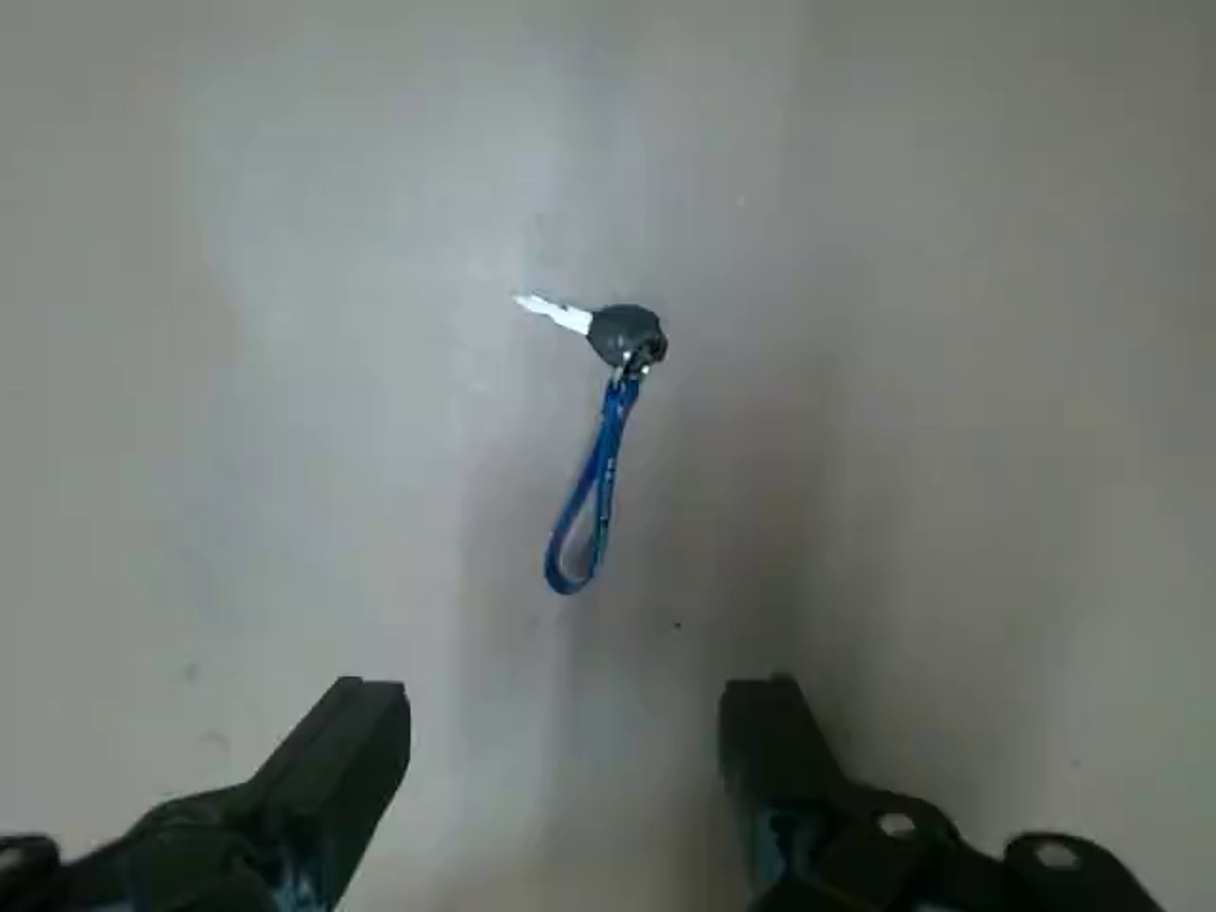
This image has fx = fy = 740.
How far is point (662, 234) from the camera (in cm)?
31.0
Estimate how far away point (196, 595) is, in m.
0.328
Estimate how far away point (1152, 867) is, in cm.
35.9
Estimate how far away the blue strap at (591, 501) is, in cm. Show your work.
Physical size ≈ 10.4 cm
Edges: (561, 594), (634, 374)
Apparent size = √((634 − 561)² + (594 − 374)²) = 232 px
Depth = focal length × physical size ÷ apparent size = 740 × 10.4 ÷ 232 = 33.2 cm
